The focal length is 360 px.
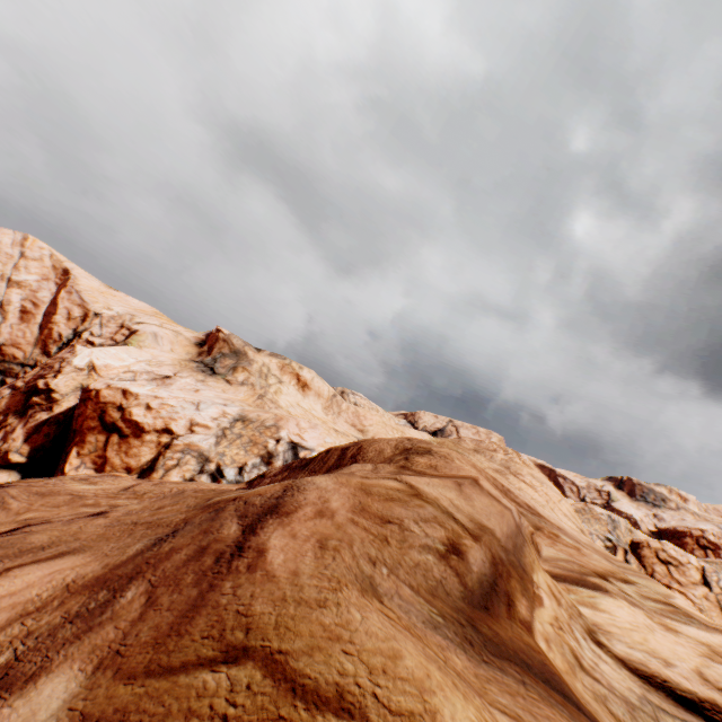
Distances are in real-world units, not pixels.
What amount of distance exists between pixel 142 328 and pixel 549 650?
38.5 m

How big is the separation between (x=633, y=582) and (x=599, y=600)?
1520 millimetres

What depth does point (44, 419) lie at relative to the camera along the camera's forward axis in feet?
79.2

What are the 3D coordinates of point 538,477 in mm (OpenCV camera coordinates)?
(6575, 4321, 13359)

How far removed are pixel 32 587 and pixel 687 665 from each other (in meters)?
8.26

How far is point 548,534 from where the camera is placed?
7.99m

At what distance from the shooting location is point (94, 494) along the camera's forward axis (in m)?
8.08

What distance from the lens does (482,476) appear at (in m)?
9.20

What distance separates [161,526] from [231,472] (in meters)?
17.8

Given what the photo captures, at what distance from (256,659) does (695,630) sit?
22.9ft

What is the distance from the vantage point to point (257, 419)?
25797mm

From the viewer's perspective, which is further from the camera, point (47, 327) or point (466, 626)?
point (47, 327)

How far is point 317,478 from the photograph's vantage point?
21.2 feet

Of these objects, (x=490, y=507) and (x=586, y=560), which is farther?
(x=586, y=560)

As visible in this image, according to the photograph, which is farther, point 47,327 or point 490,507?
point 47,327

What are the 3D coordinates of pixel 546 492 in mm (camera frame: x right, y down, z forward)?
(6378, 4517, 12406)

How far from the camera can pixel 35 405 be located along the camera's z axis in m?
24.2

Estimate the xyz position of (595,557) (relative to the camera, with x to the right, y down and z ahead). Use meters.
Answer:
(4.91, 4.13, 7.57)

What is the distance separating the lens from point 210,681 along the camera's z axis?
2574mm

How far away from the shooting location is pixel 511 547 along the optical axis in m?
5.77

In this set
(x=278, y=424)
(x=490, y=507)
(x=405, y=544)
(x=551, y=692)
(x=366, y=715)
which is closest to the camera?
(x=366, y=715)

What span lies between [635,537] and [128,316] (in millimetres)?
65590

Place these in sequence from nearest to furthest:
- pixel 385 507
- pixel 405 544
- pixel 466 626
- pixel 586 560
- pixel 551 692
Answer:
pixel 551 692, pixel 466 626, pixel 405 544, pixel 385 507, pixel 586 560
